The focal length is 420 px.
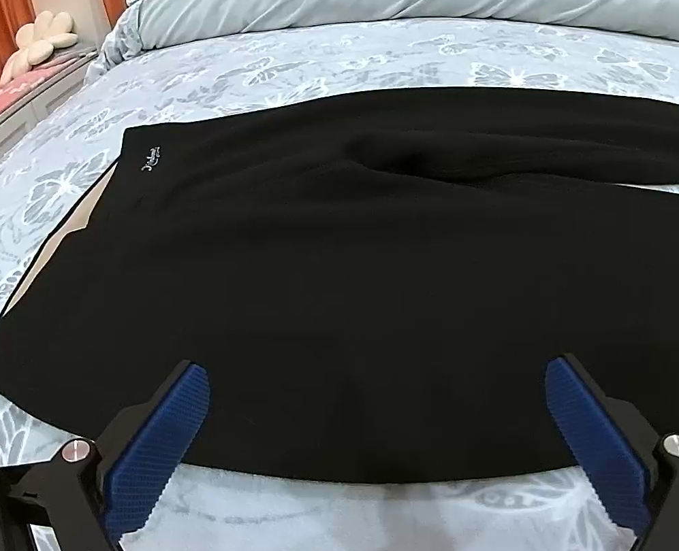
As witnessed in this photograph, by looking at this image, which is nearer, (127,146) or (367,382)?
(367,382)

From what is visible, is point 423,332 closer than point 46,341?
Yes

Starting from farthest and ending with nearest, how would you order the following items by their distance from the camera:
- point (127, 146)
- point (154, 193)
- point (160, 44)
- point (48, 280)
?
1. point (160, 44)
2. point (127, 146)
3. point (154, 193)
4. point (48, 280)

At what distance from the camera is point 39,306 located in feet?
0.847

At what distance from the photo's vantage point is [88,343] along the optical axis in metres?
0.228

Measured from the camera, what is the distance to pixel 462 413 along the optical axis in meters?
0.172

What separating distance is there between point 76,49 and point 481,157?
85.07 inches

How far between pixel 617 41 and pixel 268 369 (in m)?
0.834

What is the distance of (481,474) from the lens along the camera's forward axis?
0.505 ft

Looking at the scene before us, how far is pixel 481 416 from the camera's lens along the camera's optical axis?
0.554 feet

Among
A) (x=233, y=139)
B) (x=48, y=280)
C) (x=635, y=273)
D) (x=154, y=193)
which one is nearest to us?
(x=635, y=273)

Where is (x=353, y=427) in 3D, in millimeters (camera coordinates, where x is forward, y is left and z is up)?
(177, -5, -67)

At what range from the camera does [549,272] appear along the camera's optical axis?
21.2 cm

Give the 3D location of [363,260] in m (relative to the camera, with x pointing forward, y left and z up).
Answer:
(0.240, -0.014, 0.009)

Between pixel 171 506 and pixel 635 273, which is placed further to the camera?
pixel 635 273

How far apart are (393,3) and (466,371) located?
827mm

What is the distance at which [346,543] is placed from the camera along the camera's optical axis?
14.5 cm

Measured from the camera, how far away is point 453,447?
6.43 inches

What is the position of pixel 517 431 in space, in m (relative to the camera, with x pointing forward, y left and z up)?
(0.161, -0.075, -0.069)

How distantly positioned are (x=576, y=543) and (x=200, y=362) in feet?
0.645

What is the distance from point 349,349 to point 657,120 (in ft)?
1.258

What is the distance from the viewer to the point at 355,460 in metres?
0.167

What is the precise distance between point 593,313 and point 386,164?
16.7cm
